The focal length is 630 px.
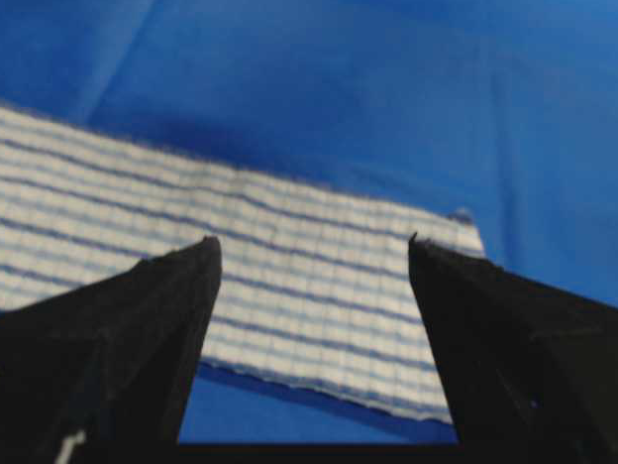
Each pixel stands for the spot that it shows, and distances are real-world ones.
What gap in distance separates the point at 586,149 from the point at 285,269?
256mm

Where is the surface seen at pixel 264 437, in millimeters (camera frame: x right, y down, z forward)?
(-21, 97, 296)

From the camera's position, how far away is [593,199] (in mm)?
431

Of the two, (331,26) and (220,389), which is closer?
(220,389)

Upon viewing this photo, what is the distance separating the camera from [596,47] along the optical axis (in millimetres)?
548

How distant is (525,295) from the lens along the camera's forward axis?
0.345ft

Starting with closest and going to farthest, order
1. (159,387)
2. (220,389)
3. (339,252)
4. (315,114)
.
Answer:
(159,387)
(220,389)
(339,252)
(315,114)

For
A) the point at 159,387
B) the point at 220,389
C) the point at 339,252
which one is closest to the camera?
the point at 159,387

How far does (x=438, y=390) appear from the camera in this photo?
323 mm

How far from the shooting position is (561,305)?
0.324 ft

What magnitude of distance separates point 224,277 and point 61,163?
0.409ft

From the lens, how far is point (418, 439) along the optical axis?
1.010 feet

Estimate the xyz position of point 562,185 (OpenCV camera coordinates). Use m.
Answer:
(0.173, -0.032, 0.434)

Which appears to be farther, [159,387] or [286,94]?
[286,94]

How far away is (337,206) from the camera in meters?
0.385

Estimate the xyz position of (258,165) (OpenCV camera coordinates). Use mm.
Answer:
(-32, -43, 401)

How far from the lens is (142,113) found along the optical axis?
41.0 cm

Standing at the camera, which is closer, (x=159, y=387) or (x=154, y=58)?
(x=159, y=387)

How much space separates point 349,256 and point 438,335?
221 mm

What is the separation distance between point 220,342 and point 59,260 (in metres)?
0.098

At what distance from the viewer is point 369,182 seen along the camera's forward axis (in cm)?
40.6

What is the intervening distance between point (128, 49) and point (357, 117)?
17.1 centimetres

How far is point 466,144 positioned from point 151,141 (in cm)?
21.6
